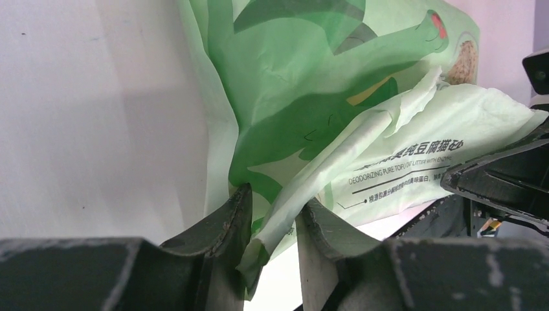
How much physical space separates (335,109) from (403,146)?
0.196ft

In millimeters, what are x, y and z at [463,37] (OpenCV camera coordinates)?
(126, -80, 185)

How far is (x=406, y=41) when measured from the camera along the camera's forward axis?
6.09 inches

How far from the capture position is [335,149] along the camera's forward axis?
12.2 centimetres

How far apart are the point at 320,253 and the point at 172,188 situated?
0.334 ft

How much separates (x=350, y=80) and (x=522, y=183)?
0.573ft

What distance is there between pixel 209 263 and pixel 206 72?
0.104 metres

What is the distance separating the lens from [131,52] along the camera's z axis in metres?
0.128

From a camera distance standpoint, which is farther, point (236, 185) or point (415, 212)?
point (415, 212)

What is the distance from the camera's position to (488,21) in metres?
0.386

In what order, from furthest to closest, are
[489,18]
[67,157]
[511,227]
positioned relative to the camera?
[511,227]
[489,18]
[67,157]

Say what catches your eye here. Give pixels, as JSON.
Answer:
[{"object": "bag", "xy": [362, 110]}]

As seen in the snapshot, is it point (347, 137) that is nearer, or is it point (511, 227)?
point (347, 137)

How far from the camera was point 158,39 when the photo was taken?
0.441 feet

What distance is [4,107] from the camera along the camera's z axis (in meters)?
0.104

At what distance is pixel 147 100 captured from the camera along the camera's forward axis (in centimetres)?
13.4

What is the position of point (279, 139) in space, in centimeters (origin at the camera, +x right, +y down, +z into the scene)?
(0.2, -0.9, 14.2)

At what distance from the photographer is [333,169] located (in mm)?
118
